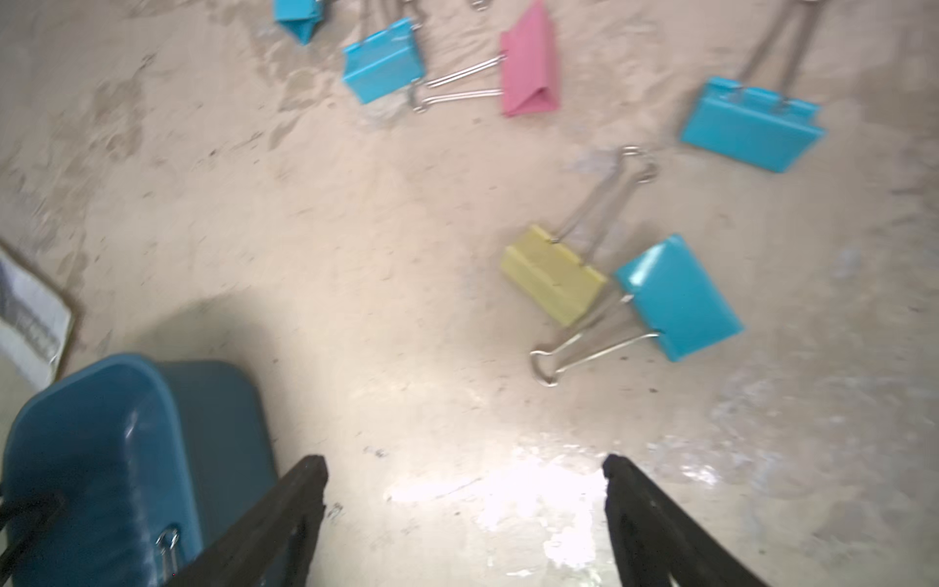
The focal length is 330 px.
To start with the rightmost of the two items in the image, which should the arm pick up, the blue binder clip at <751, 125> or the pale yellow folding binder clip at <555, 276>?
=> the blue binder clip
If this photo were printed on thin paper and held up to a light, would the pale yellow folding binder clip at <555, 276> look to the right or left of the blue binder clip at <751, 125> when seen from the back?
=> right
